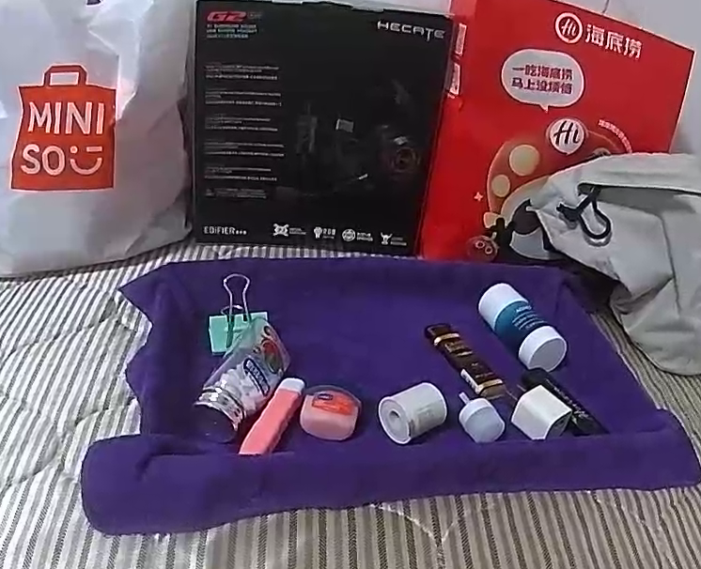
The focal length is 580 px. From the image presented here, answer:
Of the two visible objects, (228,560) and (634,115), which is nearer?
(228,560)

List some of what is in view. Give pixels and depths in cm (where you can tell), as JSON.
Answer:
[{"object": "purple towel", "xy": [390, 477], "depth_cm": 29.6}, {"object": "mint binder clip", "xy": [241, 322]}, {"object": "blue-and-white tube", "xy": [521, 324], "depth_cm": 42.2}, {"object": "clear pouch", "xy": [244, 376]}, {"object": "black stick", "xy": [570, 411], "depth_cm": 37.3}, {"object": "dark bottle", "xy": [462, 357], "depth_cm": 41.1}]

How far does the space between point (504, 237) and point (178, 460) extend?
1.230ft

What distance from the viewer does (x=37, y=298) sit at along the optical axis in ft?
1.49

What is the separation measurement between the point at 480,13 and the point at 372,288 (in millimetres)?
251

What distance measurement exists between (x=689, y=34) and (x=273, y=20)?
457mm

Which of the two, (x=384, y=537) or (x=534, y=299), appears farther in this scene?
(x=534, y=299)

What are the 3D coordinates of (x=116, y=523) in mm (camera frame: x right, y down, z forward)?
(-121, 118, 260)

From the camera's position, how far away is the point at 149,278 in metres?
0.41

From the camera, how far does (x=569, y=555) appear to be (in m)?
0.29

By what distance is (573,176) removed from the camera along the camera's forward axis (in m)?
0.46

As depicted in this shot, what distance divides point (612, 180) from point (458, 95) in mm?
146

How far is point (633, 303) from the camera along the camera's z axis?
47.1 cm

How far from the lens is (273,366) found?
1.185 ft

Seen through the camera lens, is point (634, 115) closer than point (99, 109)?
No

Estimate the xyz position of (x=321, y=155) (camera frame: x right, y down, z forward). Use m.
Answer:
(-0.024, -0.117, 0.508)

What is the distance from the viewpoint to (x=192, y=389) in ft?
1.18

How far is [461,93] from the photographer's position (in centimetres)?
47.3
